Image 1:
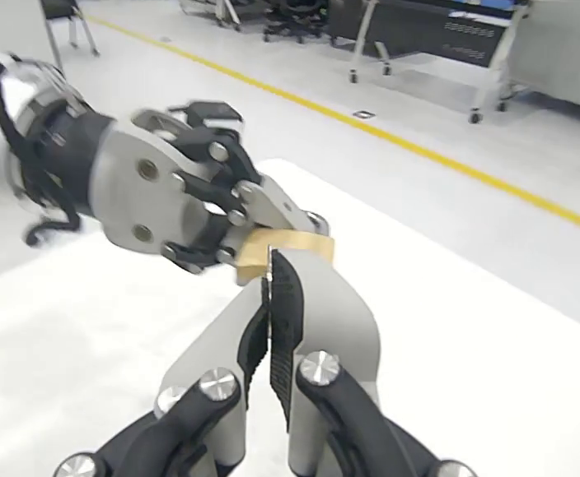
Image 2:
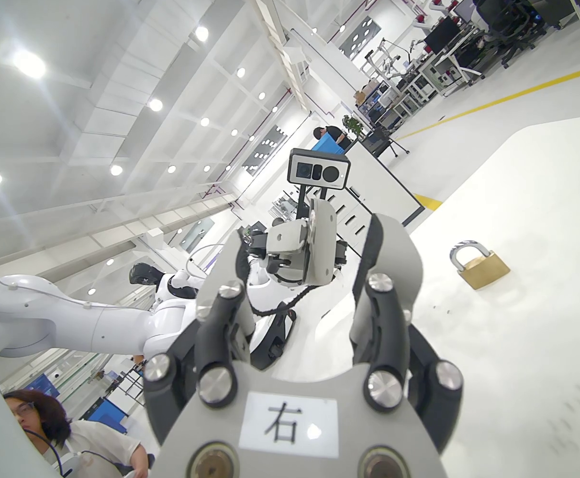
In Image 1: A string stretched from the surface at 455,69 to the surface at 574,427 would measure 3.51 metres.
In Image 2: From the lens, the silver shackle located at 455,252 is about 0.25 metres away.
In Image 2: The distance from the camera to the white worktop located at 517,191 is 0.30 metres.
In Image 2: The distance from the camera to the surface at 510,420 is 0.16 metres.
